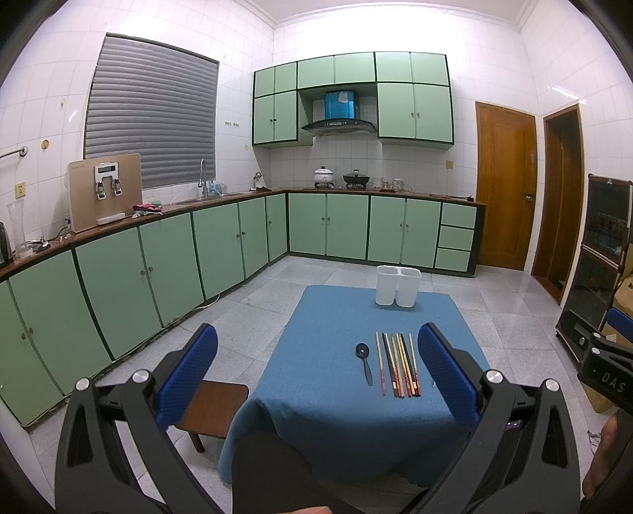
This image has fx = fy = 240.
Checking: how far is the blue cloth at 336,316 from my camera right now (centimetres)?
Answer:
76.8
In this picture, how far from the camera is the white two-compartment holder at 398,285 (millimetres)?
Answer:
791
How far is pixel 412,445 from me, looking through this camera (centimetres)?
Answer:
38.2
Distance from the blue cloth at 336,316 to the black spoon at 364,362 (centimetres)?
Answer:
22.7
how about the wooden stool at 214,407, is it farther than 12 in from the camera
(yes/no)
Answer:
yes
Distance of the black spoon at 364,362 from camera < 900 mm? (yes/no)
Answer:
yes
